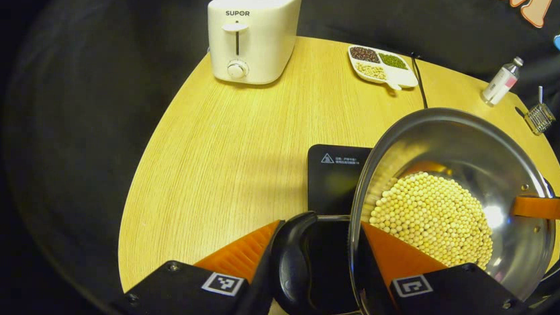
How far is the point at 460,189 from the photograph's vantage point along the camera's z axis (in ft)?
0.586

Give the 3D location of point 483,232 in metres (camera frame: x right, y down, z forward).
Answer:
(0.218, 0.107, 0.146)

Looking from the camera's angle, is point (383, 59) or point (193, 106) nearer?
point (193, 106)

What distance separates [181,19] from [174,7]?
1.92 inches

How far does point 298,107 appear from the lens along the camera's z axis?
1.131 feet

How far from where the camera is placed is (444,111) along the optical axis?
0.484 feet

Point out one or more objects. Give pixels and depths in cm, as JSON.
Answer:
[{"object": "black induction cooktop", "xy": [332, 176], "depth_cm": 22.3}, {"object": "table", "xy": [228, 159], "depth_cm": 29.1}, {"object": "pot", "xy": [450, 193], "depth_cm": 17.7}]

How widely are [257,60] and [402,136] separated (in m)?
0.260

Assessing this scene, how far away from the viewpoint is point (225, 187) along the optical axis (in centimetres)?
27.0

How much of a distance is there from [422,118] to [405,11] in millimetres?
488

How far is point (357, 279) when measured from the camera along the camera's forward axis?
0.093 meters

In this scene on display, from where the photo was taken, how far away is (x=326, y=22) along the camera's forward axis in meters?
0.465

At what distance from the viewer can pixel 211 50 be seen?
303mm

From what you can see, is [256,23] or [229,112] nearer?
[256,23]

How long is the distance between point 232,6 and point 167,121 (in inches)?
8.95

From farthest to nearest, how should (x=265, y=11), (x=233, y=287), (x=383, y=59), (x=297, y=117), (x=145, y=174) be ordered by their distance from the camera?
1. (x=383, y=59)
2. (x=297, y=117)
3. (x=145, y=174)
4. (x=265, y=11)
5. (x=233, y=287)

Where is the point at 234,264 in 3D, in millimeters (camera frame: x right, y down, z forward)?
(-26, 62, 96)

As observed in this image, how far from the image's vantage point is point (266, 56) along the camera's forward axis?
301 millimetres
